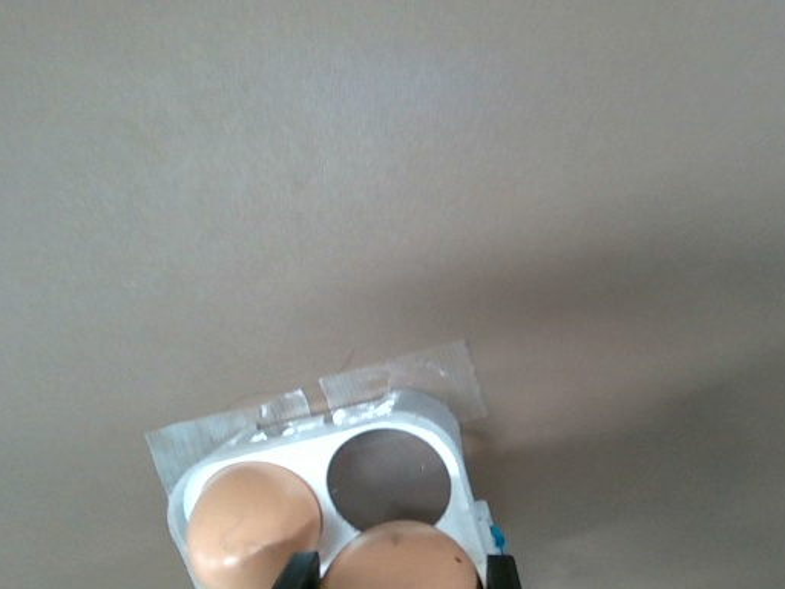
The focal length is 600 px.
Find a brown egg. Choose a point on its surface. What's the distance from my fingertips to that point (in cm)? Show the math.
Where the fingertips would meet: at (404, 586), depth ~ 16.4 cm
Brown egg: at (253, 514), depth ~ 18.4 cm
Forward = object depth - fingertip depth = 18.4 - 16.4 = 2.0 cm
Right of the fingertips ~ -4.8 cm
Down from the fingertips ~ -1.5 cm
Distance = sqrt(forward**2 + right**2 + down**2) = sqrt(2.0**2 + (-4.8)**2 + (-1.5)**2) = 5.4 cm
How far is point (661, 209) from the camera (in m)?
0.201
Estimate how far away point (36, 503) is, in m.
0.240
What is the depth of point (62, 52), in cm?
19.8
